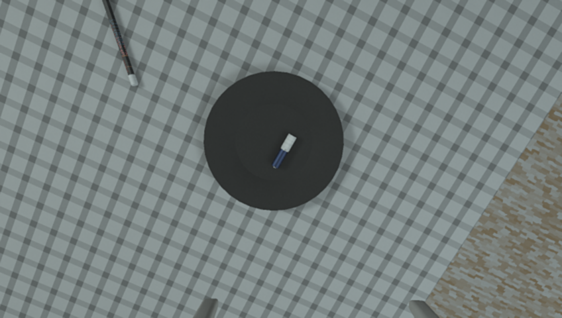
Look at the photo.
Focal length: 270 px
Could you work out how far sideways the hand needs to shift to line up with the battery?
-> 1.1 cm left
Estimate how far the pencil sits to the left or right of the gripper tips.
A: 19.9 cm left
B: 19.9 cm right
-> A
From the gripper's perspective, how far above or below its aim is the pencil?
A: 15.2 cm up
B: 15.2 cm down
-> A
